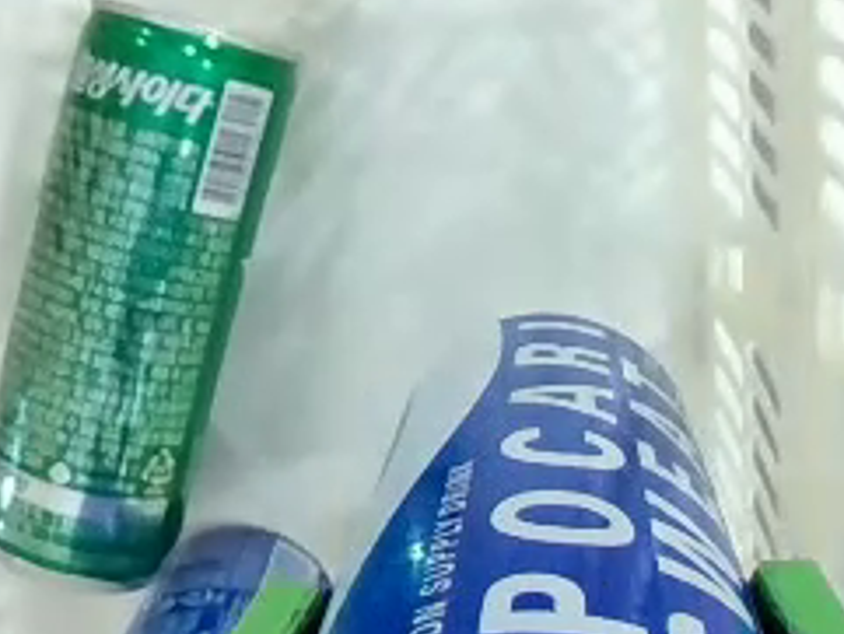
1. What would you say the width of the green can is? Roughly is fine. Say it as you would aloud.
Two inches
